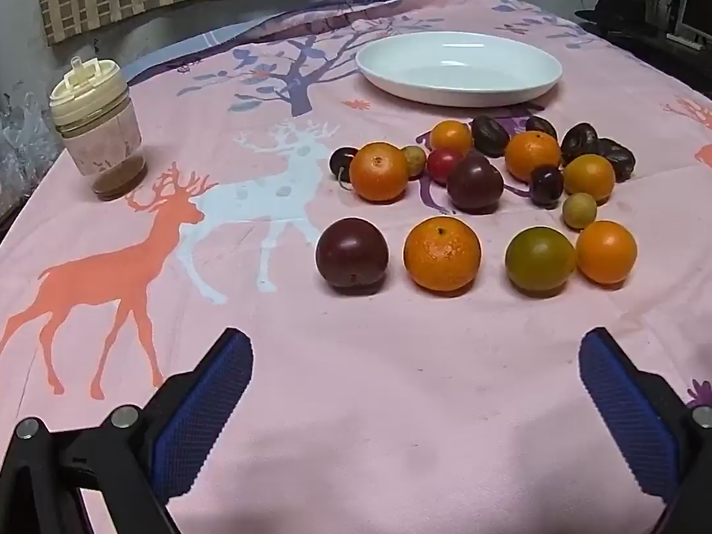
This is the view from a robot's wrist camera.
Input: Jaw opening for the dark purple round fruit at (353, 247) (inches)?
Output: 1.6 inches.
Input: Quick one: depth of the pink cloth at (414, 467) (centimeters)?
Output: 14.4 centimeters.
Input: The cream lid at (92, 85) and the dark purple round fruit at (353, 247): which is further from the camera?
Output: The cream lid.
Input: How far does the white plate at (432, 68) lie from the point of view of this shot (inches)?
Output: 20.3 inches.
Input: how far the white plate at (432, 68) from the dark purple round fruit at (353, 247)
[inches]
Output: 14.9 inches.
